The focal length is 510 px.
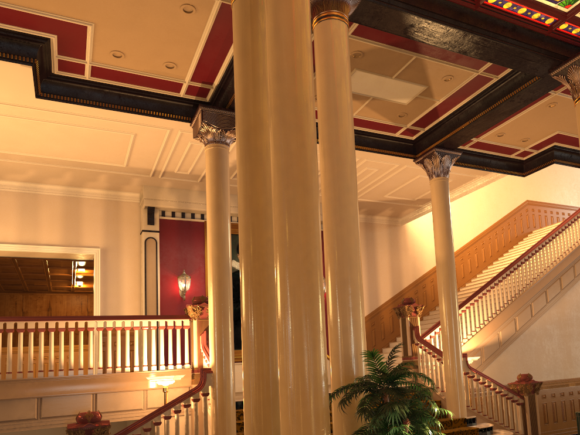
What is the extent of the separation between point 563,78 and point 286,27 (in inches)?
194

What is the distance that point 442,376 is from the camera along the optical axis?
9.02 metres

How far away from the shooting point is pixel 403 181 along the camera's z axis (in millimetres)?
12441

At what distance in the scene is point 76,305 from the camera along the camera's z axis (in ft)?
53.7

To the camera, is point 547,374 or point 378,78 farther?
point 547,374

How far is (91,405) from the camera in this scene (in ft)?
24.7

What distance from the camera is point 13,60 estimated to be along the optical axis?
6.94 meters

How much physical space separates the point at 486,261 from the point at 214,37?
41.0 feet

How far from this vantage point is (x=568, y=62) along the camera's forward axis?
277 inches

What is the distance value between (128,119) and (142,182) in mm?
2895

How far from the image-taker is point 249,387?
4055mm

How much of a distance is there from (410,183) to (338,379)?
8904 mm

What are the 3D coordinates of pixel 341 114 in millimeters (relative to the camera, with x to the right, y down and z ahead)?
(477, -966, 5067)

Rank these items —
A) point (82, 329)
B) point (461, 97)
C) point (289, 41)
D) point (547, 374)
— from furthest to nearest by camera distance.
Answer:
point (547, 374) > point (461, 97) > point (82, 329) > point (289, 41)

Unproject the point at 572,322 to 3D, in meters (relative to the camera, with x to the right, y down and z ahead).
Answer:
(7.10, 2.56, 11.98)

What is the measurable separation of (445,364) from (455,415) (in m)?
0.92

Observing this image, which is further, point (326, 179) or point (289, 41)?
point (326, 179)

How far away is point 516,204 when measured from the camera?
694 inches

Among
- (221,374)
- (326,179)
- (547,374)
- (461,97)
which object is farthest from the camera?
(547,374)

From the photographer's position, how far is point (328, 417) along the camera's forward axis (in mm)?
3329

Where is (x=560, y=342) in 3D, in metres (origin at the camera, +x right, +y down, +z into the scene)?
(6.64, 2.99, 11.65)

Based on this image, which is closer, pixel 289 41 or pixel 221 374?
pixel 289 41

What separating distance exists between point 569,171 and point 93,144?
1692 centimetres
